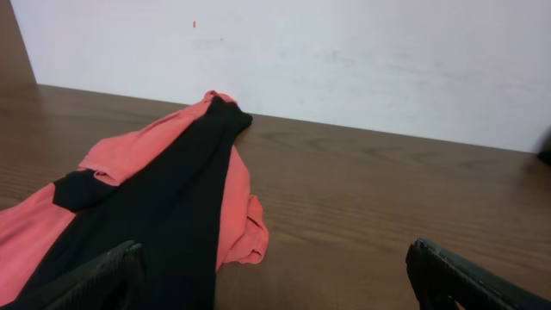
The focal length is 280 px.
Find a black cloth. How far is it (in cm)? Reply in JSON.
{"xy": [159, 211], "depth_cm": 29.5}
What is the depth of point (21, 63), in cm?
57.0
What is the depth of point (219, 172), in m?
0.382
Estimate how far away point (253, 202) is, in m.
0.351
